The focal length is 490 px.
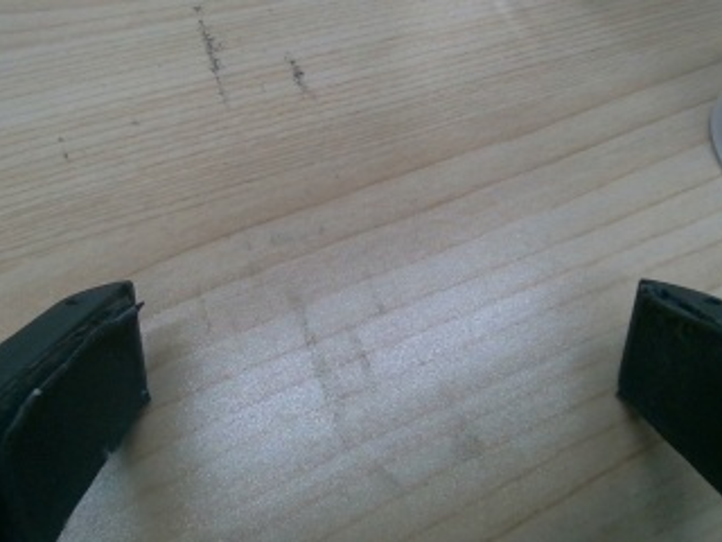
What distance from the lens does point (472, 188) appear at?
122 mm

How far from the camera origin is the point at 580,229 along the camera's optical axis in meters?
0.118

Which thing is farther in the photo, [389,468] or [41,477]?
[389,468]

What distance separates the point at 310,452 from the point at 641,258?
86mm

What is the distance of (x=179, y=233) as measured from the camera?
11.1 cm

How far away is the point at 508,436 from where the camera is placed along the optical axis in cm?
9.6

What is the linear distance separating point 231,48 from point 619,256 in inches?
4.55

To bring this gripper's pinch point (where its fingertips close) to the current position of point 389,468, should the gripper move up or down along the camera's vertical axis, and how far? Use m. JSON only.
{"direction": "down", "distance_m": 0.031}

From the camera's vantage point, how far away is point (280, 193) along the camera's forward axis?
0.117 meters

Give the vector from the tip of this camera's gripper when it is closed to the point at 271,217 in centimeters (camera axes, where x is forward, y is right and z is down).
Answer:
(0.1, -2.4, -1.9)

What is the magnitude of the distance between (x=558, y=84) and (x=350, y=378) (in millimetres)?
101

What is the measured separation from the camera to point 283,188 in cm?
11.8

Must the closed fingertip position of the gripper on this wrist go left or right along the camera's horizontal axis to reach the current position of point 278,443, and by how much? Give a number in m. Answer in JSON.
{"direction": "left", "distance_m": 0.019}

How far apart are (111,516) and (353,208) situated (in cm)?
8.0

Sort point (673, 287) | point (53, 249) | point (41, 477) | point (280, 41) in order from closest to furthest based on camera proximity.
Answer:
point (41, 477)
point (673, 287)
point (53, 249)
point (280, 41)

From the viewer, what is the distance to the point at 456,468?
0.306 feet

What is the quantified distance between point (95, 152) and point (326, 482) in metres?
0.096

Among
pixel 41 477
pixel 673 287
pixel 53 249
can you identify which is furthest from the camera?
pixel 53 249

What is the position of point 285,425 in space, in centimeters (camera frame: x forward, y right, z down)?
(9.4, -1.5, 3.0)

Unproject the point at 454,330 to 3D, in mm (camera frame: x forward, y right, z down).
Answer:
(105, 20, 13)

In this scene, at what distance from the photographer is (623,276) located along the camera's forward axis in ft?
0.373

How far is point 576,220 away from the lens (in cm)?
12.0

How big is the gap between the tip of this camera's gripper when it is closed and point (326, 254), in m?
0.015

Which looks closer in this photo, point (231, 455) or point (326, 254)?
point (231, 455)

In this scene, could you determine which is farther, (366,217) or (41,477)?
(366,217)

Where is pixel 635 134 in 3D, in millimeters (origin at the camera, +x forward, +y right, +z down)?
(133, 72, -36)

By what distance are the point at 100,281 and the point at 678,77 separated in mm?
162
